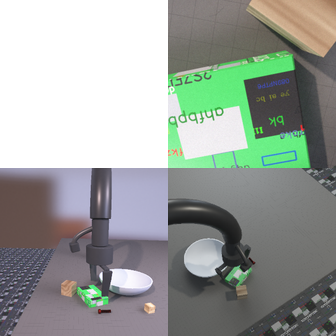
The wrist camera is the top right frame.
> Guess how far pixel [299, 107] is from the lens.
12.8 centimetres.
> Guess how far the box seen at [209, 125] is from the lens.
12.8 centimetres.
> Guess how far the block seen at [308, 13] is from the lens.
10.5 centimetres.
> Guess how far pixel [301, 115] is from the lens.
12.9 centimetres.
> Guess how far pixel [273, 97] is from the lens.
12.7 centimetres.
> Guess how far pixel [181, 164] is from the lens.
13.1 centimetres.
